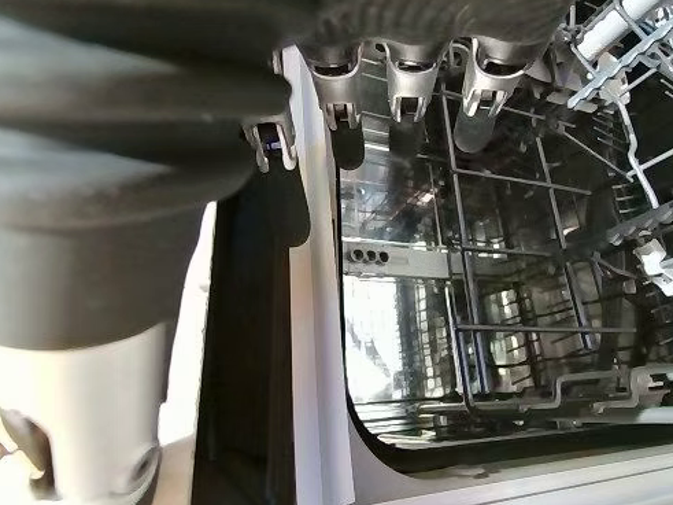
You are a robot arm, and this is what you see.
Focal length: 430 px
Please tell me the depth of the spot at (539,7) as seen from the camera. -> about 68 mm
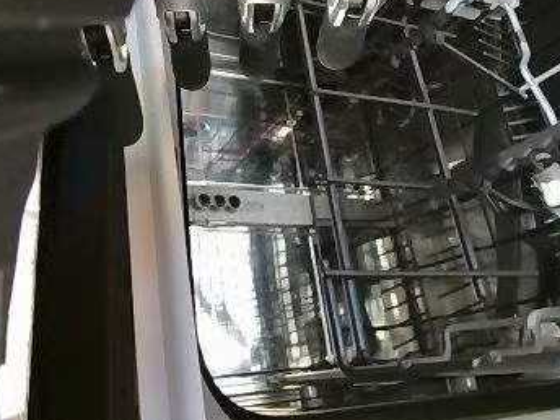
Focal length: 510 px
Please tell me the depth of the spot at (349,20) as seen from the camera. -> about 169 mm
